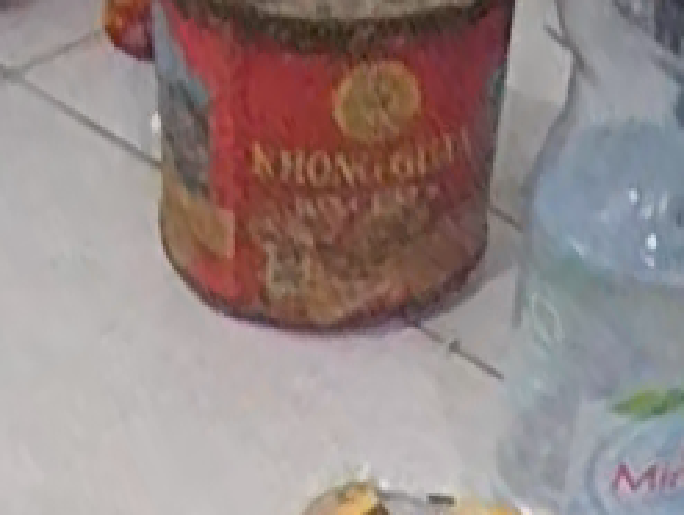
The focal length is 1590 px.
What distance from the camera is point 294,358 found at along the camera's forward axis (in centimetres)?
68.7

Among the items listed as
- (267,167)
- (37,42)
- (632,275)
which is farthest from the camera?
(37,42)

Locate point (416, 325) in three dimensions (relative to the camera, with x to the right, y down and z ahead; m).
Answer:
(0.033, 0.030, 0.698)

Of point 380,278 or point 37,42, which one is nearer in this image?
point 380,278

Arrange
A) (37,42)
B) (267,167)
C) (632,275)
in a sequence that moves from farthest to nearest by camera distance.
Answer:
(37,42) → (267,167) → (632,275)

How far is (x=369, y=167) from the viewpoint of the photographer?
2.112ft

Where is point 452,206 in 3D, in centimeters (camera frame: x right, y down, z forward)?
(4.8, -2.2, 68.1)

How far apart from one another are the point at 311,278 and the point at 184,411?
0.264 feet

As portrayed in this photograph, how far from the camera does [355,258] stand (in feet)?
2.205

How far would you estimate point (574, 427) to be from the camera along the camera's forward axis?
54.4 centimetres

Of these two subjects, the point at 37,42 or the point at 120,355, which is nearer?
the point at 120,355

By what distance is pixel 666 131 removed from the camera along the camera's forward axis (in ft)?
1.679

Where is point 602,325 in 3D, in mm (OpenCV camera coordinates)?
(90, 24, 548)

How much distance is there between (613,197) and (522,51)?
18.0 centimetres

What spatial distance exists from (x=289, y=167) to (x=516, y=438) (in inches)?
5.62

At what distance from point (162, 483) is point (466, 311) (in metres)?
0.154

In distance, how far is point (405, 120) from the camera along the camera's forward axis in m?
0.636

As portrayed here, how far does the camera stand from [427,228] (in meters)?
0.680

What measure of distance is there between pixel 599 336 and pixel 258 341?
0.594 feet

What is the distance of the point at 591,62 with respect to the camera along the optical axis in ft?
1.611

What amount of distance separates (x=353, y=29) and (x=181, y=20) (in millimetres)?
104

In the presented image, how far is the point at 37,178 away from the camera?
81.5cm

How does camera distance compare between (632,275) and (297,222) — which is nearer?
(632,275)
